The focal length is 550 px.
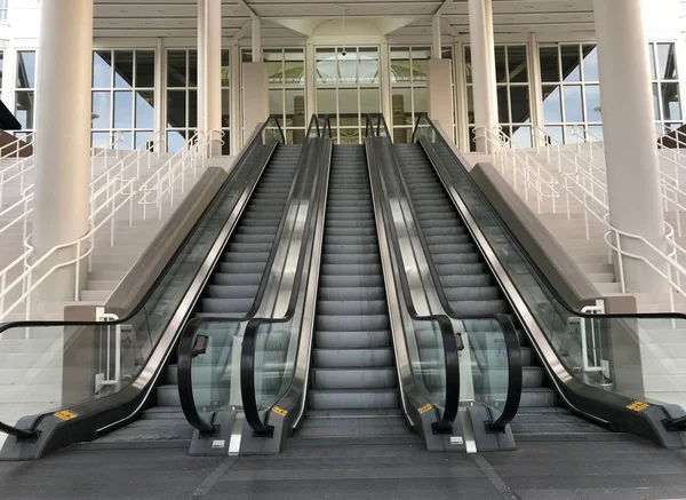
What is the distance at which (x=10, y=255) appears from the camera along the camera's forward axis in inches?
313

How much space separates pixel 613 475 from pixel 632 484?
0.62 ft

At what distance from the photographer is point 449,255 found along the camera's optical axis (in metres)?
8.17

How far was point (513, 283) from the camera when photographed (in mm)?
6961

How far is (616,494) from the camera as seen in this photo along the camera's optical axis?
3.03 meters

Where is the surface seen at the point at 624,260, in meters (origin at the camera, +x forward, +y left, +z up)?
(7.25, -3.72, -0.14)

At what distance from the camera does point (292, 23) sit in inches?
842

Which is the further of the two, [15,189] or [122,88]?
[122,88]

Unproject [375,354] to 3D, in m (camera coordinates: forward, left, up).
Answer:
(6.10, -0.36, -1.16)

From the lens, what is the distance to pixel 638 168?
7.27 m

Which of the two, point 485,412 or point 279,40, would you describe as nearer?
point 485,412

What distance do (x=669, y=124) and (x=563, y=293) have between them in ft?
66.2

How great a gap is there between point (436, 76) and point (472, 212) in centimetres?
1231

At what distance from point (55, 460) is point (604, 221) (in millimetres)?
7237

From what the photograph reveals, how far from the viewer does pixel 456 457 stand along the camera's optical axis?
3.89 meters

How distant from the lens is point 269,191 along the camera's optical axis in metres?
11.2

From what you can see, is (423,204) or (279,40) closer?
(423,204)

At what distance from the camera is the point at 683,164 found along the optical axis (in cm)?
1266

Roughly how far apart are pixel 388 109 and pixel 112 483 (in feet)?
68.5

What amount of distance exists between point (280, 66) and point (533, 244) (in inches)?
751

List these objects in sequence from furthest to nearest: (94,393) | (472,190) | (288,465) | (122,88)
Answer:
(122,88)
(472,190)
(94,393)
(288,465)

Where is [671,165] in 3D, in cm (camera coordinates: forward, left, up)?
(1261, -754, 194)

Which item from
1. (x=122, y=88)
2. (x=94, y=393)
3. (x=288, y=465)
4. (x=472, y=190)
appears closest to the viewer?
(x=288, y=465)
